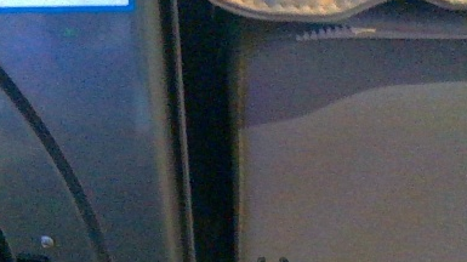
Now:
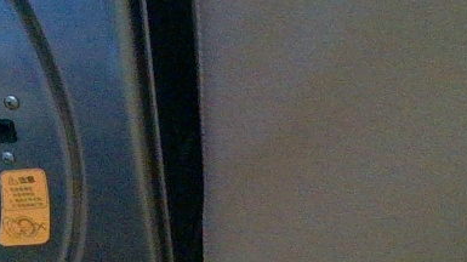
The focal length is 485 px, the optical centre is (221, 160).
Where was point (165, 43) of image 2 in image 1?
[205, 180]
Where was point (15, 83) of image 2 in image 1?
[50, 225]
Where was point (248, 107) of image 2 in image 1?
[288, 242]
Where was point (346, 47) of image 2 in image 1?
[393, 194]
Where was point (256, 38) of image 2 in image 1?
[301, 183]
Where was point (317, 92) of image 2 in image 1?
[360, 232]
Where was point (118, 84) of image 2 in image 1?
[159, 232]
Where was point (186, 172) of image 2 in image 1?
out of view
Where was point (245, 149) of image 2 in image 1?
out of view
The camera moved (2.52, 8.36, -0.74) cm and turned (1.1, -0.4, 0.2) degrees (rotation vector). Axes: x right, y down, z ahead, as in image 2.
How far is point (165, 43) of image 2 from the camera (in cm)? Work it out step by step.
In image 1: (205, 180)
Lens distortion: small
Corrected for the turn = (205, 180) rotated by (-1.1, 0.4, -0.2) degrees = (208, 189)
Parallax in y = 189 − 43 = 146 px
Pixels from centre = 189 − 160 = 29 px
Depth = (focal length × move down − pixels from centre × move ahead) ÷ parallax = (485 × 8.36 − 29 × (-0.74)) ÷ 146 = (4054.6 − (-21.46)) ÷ 146 = 4076.06 ÷ 146 = 27.9 cm
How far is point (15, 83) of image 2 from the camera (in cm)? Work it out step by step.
In image 1: (50, 225)
Lens distortion: small
Corrected for the turn = (50, 225) rotated by (-1.1, 0.4, -0.2) degrees = (54, 235)
Parallax in y = 235 − 83 = 152 px
Pixels from centre = 235 − 160 = 75 px
Depth = (focal length × move down − pixels from centre × move ahead) ÷ parallax = (485 × 8.36 − 75 × (-0.74)) ÷ 152 = (4054.6 − (-55.5)) ÷ 152 = 4110.1 ÷ 152 = 27.0 cm
